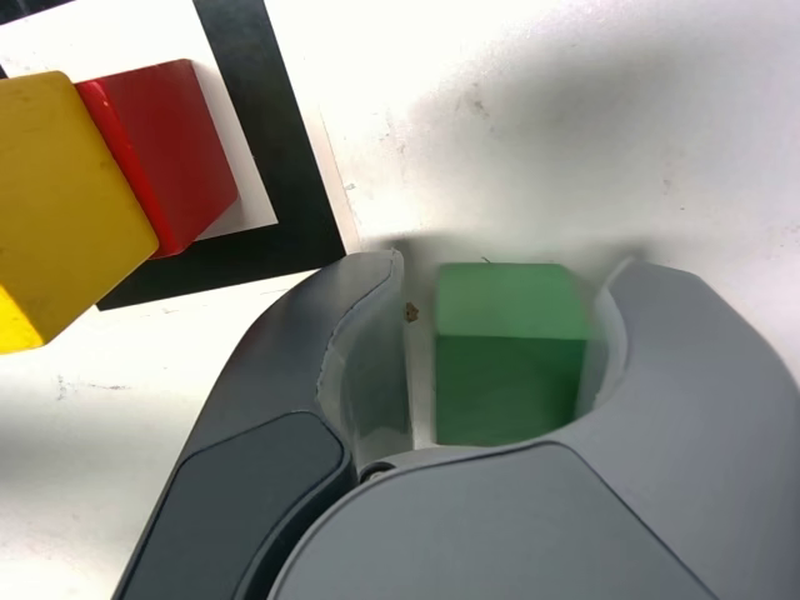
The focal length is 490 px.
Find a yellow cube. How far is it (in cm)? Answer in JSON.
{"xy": [51, 213], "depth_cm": 8.7}
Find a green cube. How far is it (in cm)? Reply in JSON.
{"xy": [509, 349], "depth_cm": 11.6}
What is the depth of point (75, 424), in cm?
21.2
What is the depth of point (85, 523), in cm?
25.1
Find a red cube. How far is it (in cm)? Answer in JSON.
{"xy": [161, 150], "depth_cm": 11.4}
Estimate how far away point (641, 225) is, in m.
0.144
